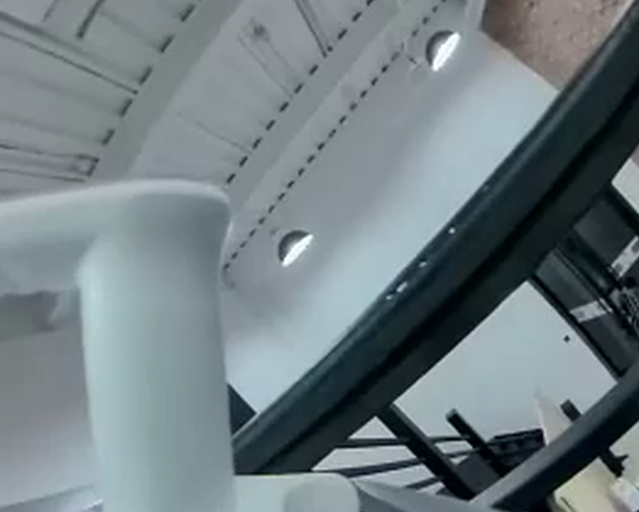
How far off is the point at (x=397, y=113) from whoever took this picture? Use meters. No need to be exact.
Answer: Around 5.5 meters.
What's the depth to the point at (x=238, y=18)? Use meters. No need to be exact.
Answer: Around 2.2 meters.
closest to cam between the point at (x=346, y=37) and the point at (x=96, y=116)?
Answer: The point at (x=96, y=116).
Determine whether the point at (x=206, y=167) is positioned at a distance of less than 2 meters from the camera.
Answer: No.
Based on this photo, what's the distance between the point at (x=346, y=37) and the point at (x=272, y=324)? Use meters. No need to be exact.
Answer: Around 4.2 meters.
